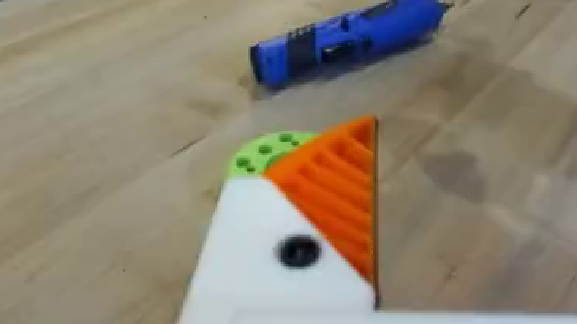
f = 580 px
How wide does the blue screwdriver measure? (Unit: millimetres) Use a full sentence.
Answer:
The physical width of the blue screwdriver comes out to 43 mm.
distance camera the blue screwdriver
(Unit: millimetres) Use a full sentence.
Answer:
As far as I can tell, the blue screwdriver is 516 mm from the camera.
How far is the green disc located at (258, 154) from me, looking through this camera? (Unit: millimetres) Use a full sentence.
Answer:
The green disc located at (258, 154) appears at a camera distance of 398 mm.
